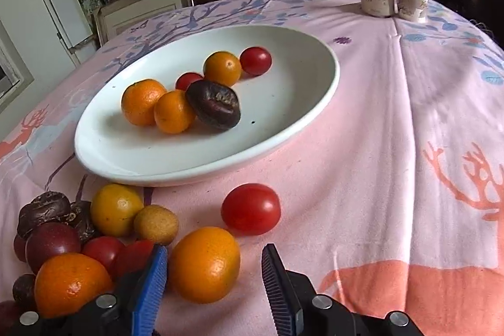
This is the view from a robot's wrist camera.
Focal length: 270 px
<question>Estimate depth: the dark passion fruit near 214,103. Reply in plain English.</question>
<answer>The camera sees the dark passion fruit near 214,103 at a depth of 19.4 cm.</answer>
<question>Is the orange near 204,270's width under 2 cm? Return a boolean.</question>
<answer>False</answer>
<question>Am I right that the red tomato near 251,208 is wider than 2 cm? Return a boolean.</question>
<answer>True</answer>
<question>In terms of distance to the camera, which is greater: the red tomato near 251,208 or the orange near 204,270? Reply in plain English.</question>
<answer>Comparing the orange near 204,270 and the red tomato near 251,208, the more distant object is the red tomato.</answer>
